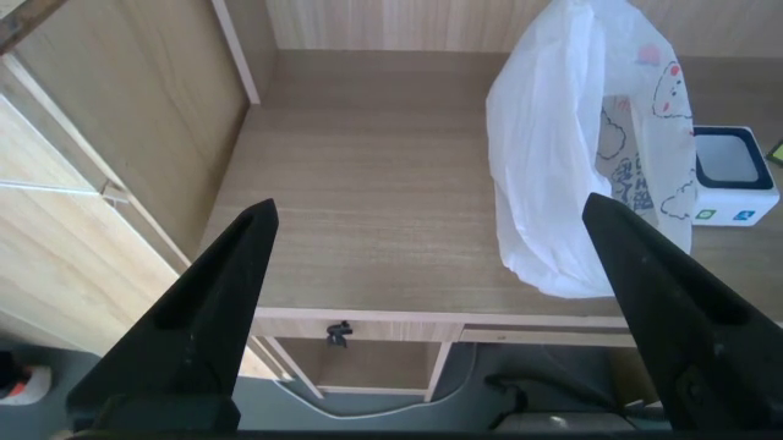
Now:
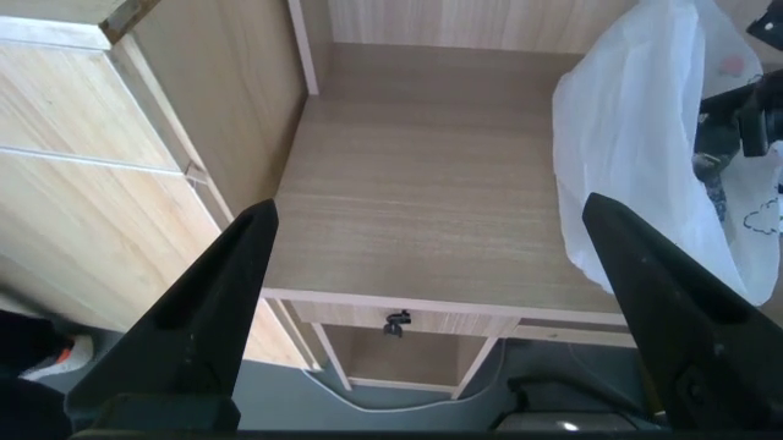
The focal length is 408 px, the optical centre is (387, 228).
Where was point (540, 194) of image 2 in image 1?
[480, 197]
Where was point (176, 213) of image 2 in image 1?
[103, 232]
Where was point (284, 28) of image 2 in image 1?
[215, 38]
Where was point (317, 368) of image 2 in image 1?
[288, 378]
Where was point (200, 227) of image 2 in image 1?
[131, 246]
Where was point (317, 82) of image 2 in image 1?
[257, 91]
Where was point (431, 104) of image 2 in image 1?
[374, 109]
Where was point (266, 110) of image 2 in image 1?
[199, 123]
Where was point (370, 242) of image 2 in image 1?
[306, 253]
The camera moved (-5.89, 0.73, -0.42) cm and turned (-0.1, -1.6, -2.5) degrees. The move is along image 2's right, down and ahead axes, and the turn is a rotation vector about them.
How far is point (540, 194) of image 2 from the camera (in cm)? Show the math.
In image 1: (480, 197)
Lens distortion: small
Corrected for the turn = (480, 197) rotated by (0.1, 1.6, 2.5) degrees = (493, 200)
Disparity in x = 493 − 540 = -47 px
Pixels from centre = 493 − 387 = 106 px
Depth = (focal length × move right − pixels from centre × move ahead) ÷ disparity = (408 × (-5.89) − 106 × (-0.42)) ÷ (-47) = (-2403.12 − (-44.52)) ÷ (-47) = -2358.6 ÷ (-47) = 50.2 cm
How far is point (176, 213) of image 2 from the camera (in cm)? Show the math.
In image 1: (103, 232)
Lens distortion: small
Corrected for the turn = (103, 232) rotated by (0.1, 1.6, 2.5) degrees = (120, 219)
Disparity in x = 120 − 176 = -56 px
Pixels from centre = 120 − 387 = -267 px
Depth = (focal length × move right − pixels from centre × move ahead) ÷ disparity = (408 × (-5.89) − (-267) × (-0.42)) ÷ (-56) = (-2403.12 − 112.14) ÷ (-56) = -2515.26 ÷ (-56) = 44.9 cm
